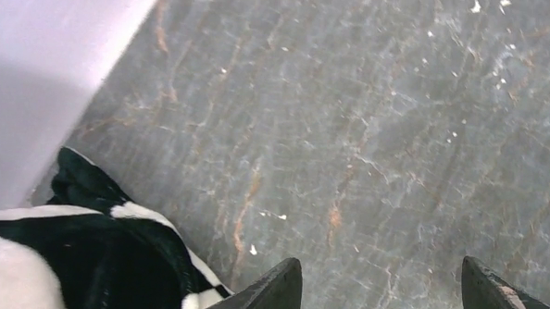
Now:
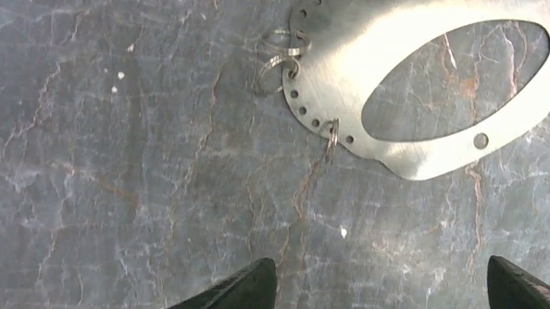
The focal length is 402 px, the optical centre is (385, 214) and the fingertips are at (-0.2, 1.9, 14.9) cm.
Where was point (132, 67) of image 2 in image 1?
[461, 131]
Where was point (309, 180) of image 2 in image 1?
[545, 210]
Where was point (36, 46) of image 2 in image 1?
[422, 117]
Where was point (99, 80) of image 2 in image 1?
[443, 135]
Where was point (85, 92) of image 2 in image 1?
[435, 140]
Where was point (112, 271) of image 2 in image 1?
[412, 238]
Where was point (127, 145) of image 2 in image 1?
[444, 170]
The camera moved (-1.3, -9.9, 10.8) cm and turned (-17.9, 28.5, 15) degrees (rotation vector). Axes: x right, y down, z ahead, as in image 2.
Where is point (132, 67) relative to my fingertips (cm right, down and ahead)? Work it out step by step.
In image 1: (461, 131)
Lens distortion: small
Without the rotation = (461, 131) rotated by (17.9, -28.5, -15) degrees = (204, -15)
Shift in y = -15 - 67 = -82 px
Pixels from centre = -15 - 214 = -229 px
Depth = (focal length * move down - pixels from centre * move ahead) / shift = (402 * (-9.9) - (-229) * 10.8) / (-82) = (-3979.8 - (-2473.2)) / (-82) = -1506.6 / (-82) = 18.4 cm
Right of the camera = (x - centre x) * depth / focal length = (132 - 385) * 18.4 / 402 = -11.6 cm
Down from the camera = (y - centre y) * depth / focal length = (67 - 214) * 18.4 / 402 = -6.7 cm
From the fingertips = (right, down, depth) - fingertips = (-11.6, -6.7, 18.4) - (-0.2, 1.9, 14.9) = (-11.4, -8.6, 3.5) cm
Would the fingertips close on that exact spot? no
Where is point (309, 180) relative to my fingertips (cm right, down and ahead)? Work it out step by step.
In image 1: (545, 210)
Lens distortion: small
Without the rotation = (545, 210) rotated by (17.9, -28.5, -15) degrees = (317, 67)
Shift in y = 67 - 180 = -113 px
Pixels from centre = 67 - 214 = -147 px
Depth = (focal length * move down - pixels from centre * move ahead) / shift = (402 * (-9.9) - (-147) * 10.8) / (-113) = (-3979.8 - (-1587.6)) / (-113) = -2392.2 / (-113) = 21.2 cm
Right of the camera = (x - centre x) * depth / focal length = (309 - 385) * 21.2 / 402 = -4.0 cm
Down from the camera = (y - centre y) * depth / focal length = (180 - 214) * 21.2 / 402 = -1.8 cm
From the fingertips = (right, down, depth) - fingertips = (-4.0, -1.8, 21.2) - (-0.2, 1.9, 14.9) = (-3.8, -3.7, 6.3) cm
Would the fingertips close on that exact spot? no
